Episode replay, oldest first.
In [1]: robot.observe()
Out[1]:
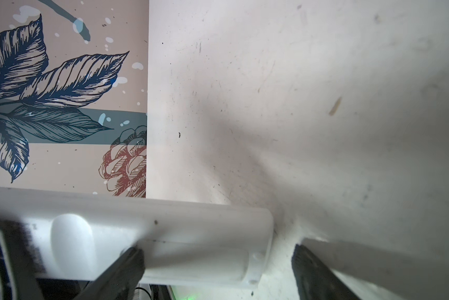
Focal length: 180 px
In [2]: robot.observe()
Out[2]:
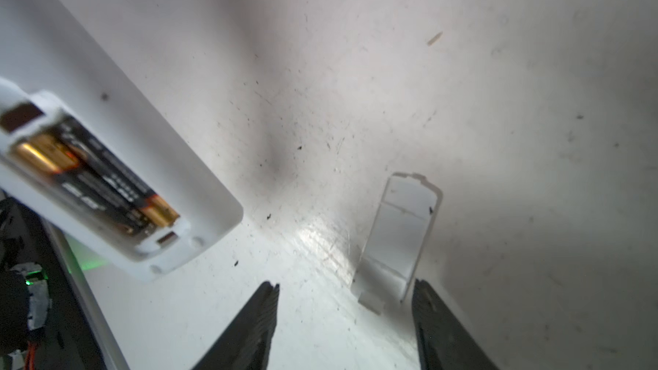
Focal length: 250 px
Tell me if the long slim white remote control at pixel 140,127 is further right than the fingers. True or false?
false
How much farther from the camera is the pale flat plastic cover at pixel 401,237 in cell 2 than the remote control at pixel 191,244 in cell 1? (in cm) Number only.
2.3
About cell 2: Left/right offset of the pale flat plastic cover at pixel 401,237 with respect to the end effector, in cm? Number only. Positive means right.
2.9
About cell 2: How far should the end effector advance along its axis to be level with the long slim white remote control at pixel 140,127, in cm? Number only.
1.8
